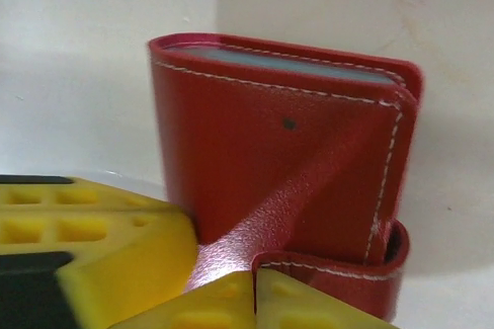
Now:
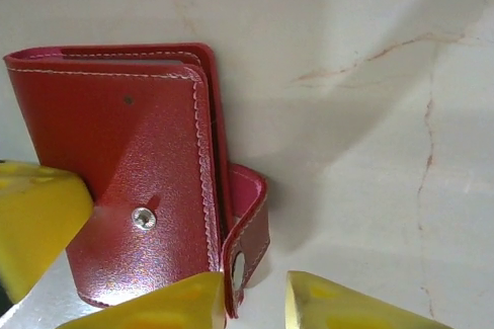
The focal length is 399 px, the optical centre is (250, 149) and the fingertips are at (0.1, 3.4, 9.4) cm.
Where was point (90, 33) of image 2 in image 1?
[269, 23]
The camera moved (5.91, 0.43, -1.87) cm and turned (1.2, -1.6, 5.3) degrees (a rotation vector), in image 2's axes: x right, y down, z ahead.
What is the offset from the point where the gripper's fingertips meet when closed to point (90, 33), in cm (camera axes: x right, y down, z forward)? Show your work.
Same point in image 1: (269, 23)
Lens distortion: small
Corrected for the turn = (269, 23) rotated by (-1.2, 1.6, -5.3) degrees = (269, 30)
Disparity in x = 269 - 90 = 179 px
Pixels from centre = 269 - 250 = 19 px
Depth = (focal length * move right - pixels from centre * move ahead) / disparity = (399 * 5.91 - 19 * (-1.87)) / 179 = (2358.09 - (-35.53)) / 179 = 2393.62 / 179 = 13.4 cm
Right of the camera = (x - centre x) * depth / focal length = (90 - 250) * 13.4 / 399 = -5.4 cm
Down from the camera = (y - centre y) * depth / focal length = (33 - 149) * 13.4 / 399 = -3.9 cm
Offset = (right, down, depth) - fingertips = (-5.4, -3.9, 13.4) - (0.1, 3.4, 9.4) = (-5.5, -7.3, 4.0) cm
Between the fingers? no
